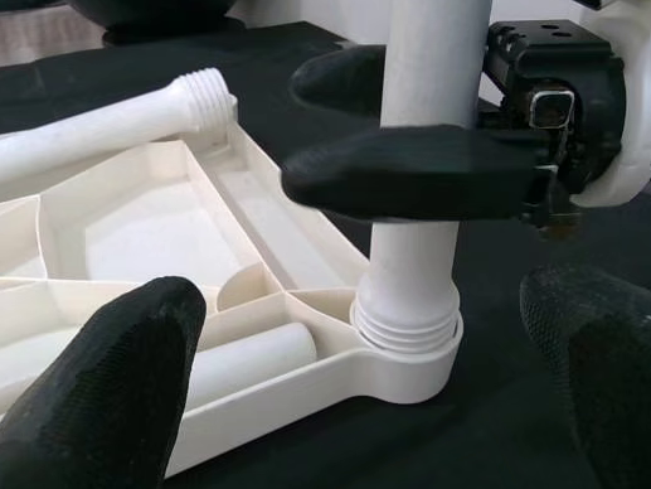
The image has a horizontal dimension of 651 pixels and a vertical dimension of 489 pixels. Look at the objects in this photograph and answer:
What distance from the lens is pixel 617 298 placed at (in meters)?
0.076

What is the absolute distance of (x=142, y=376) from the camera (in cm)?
7.5

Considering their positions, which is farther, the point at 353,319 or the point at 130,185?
the point at 130,185

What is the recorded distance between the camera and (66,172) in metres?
0.387

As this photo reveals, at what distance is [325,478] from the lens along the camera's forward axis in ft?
0.756

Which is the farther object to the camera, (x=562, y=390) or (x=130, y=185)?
(x=130, y=185)

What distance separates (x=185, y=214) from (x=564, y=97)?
29.3cm

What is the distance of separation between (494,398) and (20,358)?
0.782ft

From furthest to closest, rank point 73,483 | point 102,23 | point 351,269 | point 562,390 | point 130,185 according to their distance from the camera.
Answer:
point 102,23 → point 130,185 → point 351,269 → point 562,390 → point 73,483

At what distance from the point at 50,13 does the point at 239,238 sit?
2.908 ft

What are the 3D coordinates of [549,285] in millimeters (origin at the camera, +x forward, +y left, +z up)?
(89, -39, -7)

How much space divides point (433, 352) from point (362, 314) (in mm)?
38

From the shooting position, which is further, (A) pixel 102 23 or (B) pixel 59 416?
(A) pixel 102 23

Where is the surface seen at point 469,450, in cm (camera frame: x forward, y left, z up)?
(24.0, -6.6, -9.4)

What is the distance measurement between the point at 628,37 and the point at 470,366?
18.3cm

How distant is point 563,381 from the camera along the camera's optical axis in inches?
3.34

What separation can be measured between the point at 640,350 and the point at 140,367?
0.223ft

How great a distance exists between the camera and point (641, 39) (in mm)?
143

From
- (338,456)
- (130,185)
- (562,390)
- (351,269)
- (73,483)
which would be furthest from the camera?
(130,185)

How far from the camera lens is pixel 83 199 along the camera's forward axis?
37.6 centimetres

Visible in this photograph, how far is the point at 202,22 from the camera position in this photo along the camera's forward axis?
2.836ft

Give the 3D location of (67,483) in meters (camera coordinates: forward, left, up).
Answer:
(0.060, 0.029, -0.027)

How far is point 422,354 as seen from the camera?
242mm
